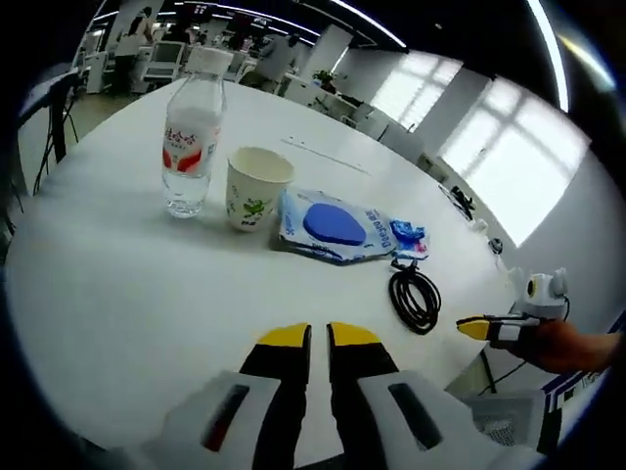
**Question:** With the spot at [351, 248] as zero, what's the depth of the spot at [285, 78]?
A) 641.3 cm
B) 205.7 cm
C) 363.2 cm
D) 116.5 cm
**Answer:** B

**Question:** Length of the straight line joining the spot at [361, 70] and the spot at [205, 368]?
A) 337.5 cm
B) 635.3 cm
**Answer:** B

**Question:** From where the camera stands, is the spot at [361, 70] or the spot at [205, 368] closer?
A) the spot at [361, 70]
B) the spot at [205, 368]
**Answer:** B

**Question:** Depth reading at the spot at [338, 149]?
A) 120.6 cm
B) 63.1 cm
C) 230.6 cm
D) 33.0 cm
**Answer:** B

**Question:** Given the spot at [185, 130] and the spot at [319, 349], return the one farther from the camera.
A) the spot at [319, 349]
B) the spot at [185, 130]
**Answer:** A

